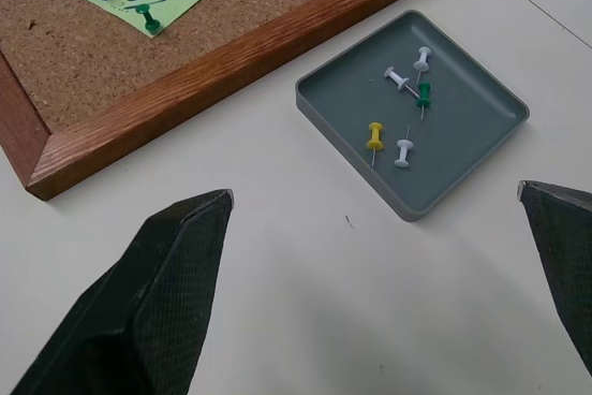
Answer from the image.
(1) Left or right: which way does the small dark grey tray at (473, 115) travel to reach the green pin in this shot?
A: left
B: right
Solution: A
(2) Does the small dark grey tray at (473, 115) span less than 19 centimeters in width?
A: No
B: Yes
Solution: B
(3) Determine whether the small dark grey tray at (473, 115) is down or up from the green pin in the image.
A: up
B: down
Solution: B
